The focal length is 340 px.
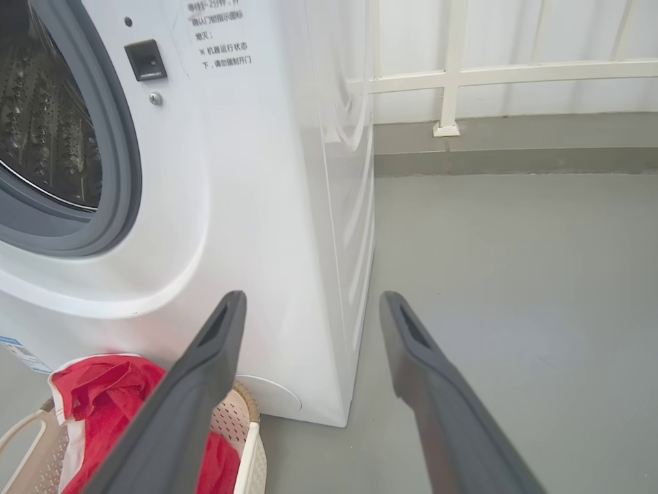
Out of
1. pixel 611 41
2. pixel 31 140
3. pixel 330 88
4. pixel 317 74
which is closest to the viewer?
pixel 317 74

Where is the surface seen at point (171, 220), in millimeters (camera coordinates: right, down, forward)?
(-133, -22, 272)

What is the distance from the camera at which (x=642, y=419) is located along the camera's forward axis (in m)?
0.42

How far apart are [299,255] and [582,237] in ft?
2.36

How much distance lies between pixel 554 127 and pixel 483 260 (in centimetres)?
55.8

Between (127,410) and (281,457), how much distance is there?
201 mm

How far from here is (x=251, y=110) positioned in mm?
183

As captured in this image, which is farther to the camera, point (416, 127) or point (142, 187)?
point (416, 127)

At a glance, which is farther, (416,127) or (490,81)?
(416,127)

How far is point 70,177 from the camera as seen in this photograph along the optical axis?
49.0 centimetres

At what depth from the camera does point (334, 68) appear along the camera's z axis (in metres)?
0.26

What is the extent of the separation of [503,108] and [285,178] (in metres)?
1.06

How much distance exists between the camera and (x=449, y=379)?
0.228 ft

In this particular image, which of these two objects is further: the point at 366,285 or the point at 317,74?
the point at 366,285

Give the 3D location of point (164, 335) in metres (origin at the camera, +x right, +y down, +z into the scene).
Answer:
(-0.182, 0.099, 0.355)

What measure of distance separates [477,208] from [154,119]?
2.551 ft

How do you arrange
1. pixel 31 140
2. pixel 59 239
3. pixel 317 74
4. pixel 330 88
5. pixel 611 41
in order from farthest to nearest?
1. pixel 611 41
2. pixel 31 140
3. pixel 59 239
4. pixel 330 88
5. pixel 317 74

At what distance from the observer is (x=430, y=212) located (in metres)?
0.84

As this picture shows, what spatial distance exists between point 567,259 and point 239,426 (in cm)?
66.0

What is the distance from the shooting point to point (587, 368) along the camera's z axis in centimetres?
48.6

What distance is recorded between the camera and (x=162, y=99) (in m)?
0.21

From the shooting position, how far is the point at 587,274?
0.63 m

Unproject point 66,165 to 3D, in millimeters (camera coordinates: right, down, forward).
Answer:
(-424, -131, 498)
